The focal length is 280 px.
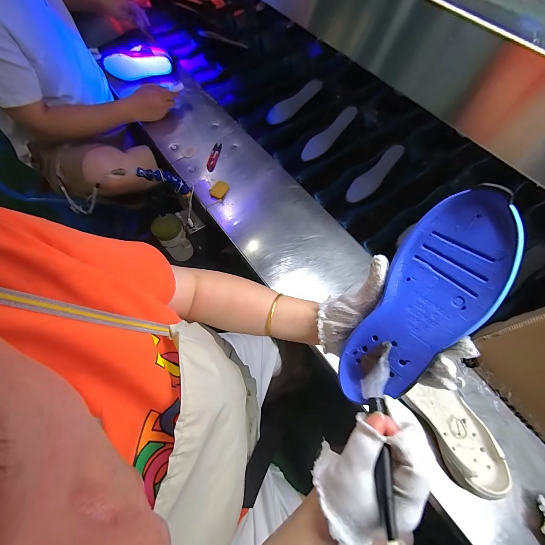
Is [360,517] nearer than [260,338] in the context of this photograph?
Yes

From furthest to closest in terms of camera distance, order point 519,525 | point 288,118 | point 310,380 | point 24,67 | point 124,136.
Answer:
point 310,380 → point 288,118 → point 124,136 → point 24,67 → point 519,525

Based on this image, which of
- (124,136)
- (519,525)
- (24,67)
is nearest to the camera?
(519,525)

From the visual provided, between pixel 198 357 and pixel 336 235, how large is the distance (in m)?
0.501

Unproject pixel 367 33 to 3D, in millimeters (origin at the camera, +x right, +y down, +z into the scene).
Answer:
(129, -325, 375)

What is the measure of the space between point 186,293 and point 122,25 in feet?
4.146

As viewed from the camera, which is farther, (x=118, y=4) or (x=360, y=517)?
(x=118, y=4)

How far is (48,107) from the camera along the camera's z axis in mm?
724

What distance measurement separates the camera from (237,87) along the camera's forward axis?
982 millimetres

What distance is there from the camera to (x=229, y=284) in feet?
1.243

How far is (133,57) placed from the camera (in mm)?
868

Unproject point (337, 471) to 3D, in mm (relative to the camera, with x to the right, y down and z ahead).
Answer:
(57, 175, 242)

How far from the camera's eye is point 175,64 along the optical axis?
0.907 metres

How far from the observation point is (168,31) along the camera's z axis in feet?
3.670

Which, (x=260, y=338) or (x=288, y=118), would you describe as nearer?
(x=260, y=338)

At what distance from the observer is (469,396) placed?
517mm

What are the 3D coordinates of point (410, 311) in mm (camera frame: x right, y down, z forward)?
(138, 39, 274)

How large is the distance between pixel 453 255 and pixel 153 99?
2.915 feet

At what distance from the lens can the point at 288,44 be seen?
107.2 cm

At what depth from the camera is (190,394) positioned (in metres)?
0.218

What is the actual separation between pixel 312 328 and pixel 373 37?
39.9 cm

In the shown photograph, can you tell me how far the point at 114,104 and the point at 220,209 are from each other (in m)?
0.439

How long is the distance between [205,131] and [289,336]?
0.729 meters
